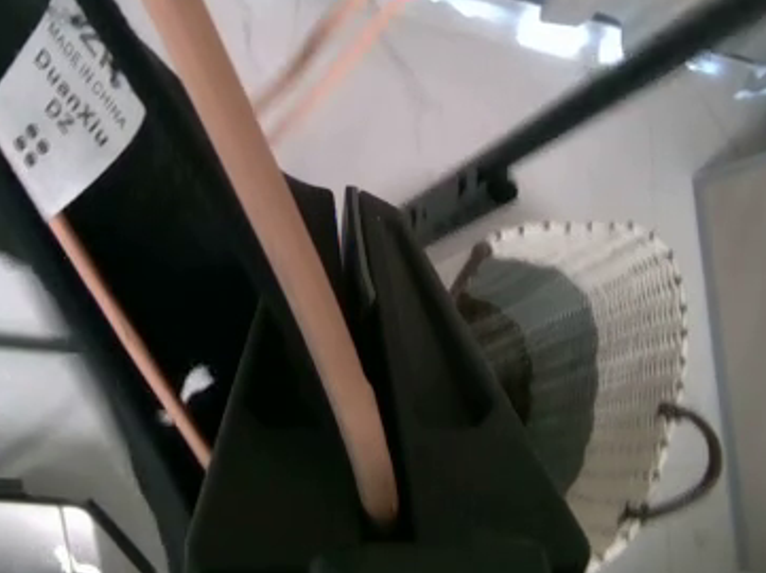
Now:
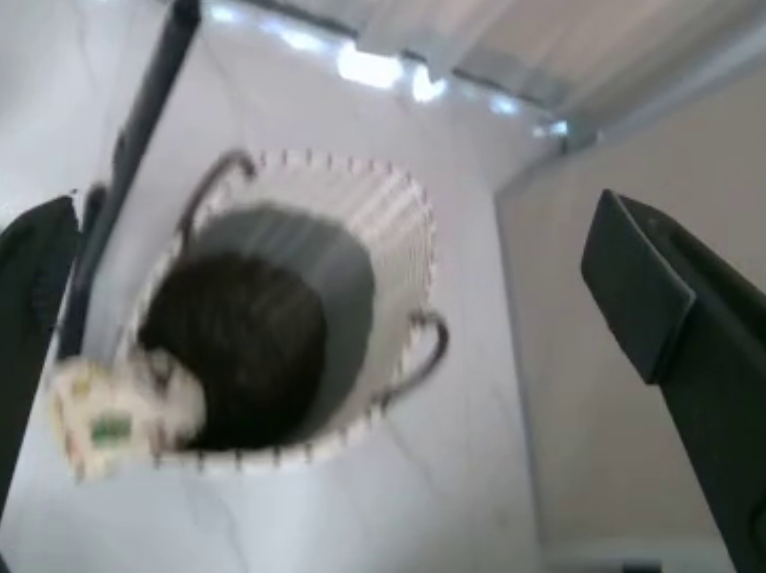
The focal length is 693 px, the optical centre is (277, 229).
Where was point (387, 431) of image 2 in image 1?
hidden
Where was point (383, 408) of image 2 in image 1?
[642, 524]
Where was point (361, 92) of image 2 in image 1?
[541, 62]
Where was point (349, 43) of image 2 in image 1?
[531, 10]
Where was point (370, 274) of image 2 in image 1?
[593, 328]
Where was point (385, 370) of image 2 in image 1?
[627, 460]
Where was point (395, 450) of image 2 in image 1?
hidden
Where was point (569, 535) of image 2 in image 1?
out of view
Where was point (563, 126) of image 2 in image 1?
out of view
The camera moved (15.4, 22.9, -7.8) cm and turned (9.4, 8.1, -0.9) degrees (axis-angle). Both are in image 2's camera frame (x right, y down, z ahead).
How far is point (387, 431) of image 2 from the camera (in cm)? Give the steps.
Same point in image 1: hidden, so can't triangulate
Depth by eye ≈ 129.0 cm
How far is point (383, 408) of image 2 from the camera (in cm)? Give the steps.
Same point in image 1: (642, 524)
Lens distortion: small
Corrected for the turn = (642, 524) rotated by (-9.4, -8.1, 0.9) degrees = (544, 650)
Parallax in y = 650 - 408 = 242 px
Pixels from centre = 650 - 229 = 421 px
Depth = (focal length * move down - pixels from centre * move ahead) / parallax = (693 * 22.9 - 421 * (-7.8)) / 242 = (15869.7 - (-3283.8)) / 242 = 19153.5 / 242 = 79.1 cm
